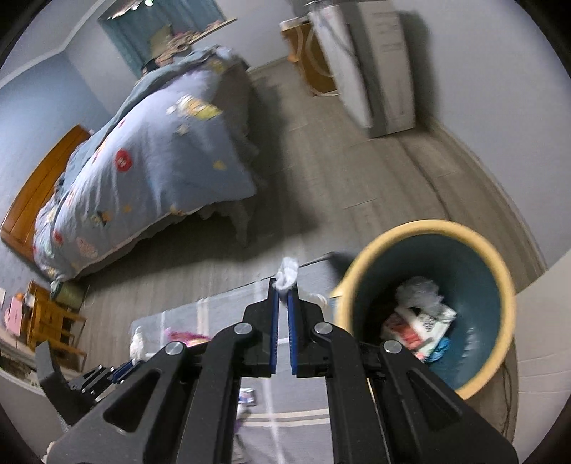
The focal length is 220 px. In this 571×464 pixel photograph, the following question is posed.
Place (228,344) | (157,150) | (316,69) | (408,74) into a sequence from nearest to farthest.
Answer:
1. (228,344)
2. (157,150)
3. (408,74)
4. (316,69)

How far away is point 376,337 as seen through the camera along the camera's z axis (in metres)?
0.383

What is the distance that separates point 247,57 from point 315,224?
2813 mm

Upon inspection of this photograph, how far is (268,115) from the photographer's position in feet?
4.210

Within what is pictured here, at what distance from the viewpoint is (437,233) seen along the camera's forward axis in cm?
26.5

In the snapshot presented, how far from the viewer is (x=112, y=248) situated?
31.79 inches

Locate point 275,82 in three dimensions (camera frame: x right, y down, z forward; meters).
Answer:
(-0.070, -1.426, 1.721)

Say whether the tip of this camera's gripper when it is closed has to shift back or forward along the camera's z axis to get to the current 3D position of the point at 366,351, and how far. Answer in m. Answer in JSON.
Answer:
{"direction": "back", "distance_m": 0.059}

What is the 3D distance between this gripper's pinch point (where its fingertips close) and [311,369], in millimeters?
65

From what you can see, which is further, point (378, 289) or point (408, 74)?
point (408, 74)

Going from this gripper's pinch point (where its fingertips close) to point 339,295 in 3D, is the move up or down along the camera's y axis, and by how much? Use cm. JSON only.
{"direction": "down", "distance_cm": 4.5}

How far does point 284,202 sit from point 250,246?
0.199 metres

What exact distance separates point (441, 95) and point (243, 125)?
2.976 feet

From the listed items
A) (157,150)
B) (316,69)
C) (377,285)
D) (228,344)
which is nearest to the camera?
(228,344)

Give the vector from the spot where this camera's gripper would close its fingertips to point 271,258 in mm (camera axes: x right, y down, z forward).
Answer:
(-36, 42, 553)

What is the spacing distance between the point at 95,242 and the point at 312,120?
1268 millimetres

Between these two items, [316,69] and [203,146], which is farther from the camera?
[316,69]

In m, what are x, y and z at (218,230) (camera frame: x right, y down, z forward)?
(-0.257, -0.012, 0.850)

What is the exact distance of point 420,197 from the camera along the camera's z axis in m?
0.581

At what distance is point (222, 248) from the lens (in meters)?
0.790

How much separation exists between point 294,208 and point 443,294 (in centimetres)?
54.3

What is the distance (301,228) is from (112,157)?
0.678m

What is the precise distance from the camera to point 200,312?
0.389 metres

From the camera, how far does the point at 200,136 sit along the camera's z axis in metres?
0.489

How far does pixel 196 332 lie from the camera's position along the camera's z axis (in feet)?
1.203

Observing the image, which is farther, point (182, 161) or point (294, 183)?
point (294, 183)

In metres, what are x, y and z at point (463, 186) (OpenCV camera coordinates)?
(0.595, -0.155, 0.528)
